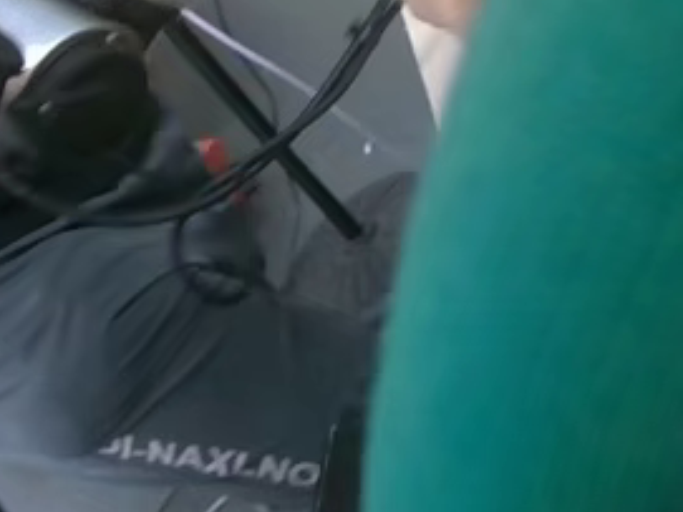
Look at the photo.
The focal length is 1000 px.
depth to the spot at pixel x=46, y=374:
66 centimetres
nearest pick (the spot at pixel x=636, y=39, the spot at pixel x=132, y=3):
The spot at pixel x=636, y=39
the spot at pixel x=84, y=341 observed depth:
66 centimetres
range to the spot at pixel x=477, y=273:
6 centimetres
